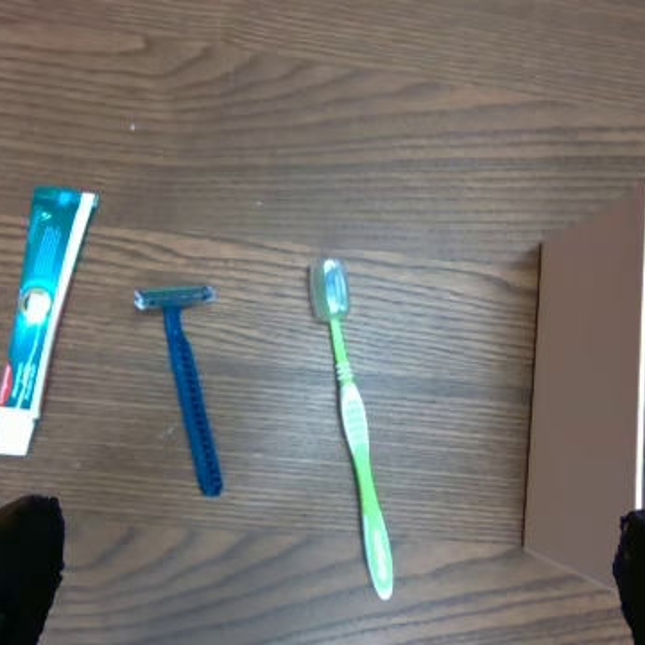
**If the image were flipped vertically, which would be further left, the green toothbrush at x=328, y=269 or the blue razor at x=153, y=298?**
The blue razor.

**To carry something from the toothpaste tube at x=61, y=206 over to the green toothbrush at x=328, y=269, which direction in the camera image does the arm travel, left or right?**
Right.

